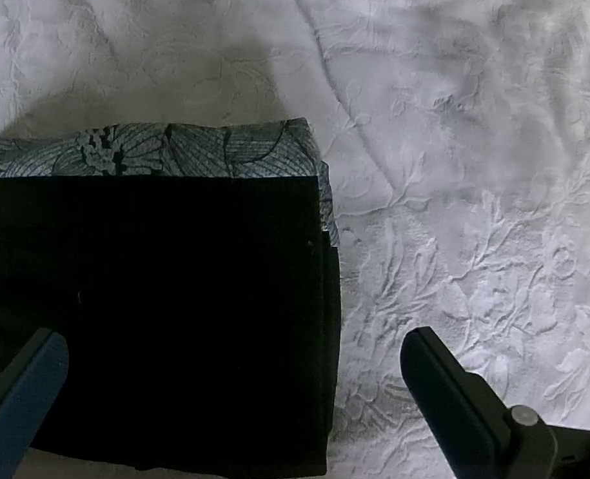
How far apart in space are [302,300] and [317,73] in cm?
16.9

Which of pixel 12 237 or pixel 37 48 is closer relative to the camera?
pixel 12 237

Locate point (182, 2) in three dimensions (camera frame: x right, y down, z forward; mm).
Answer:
(-84, -190, 268)

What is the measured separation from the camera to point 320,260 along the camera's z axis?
0.20 meters

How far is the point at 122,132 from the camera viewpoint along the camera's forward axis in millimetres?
201

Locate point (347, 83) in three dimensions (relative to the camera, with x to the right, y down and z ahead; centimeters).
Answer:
(4.1, -11.3, 27.4)

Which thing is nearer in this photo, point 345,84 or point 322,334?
point 322,334

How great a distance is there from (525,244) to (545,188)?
0.05 m

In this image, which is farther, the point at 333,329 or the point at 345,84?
the point at 345,84

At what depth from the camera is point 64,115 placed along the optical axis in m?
0.26

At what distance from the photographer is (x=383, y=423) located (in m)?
0.24

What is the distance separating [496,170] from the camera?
272mm

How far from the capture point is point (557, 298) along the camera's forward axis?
26.3cm

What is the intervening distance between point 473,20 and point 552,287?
0.750 ft

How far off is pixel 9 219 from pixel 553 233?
384 millimetres

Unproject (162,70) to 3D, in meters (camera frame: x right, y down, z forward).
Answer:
(-0.096, -0.126, 0.265)

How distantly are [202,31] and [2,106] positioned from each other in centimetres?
18.2

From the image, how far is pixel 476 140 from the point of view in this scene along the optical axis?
0.901ft

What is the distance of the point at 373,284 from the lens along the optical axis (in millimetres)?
255

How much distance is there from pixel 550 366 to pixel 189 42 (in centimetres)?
37.6

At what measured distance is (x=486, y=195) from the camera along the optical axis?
26.9cm
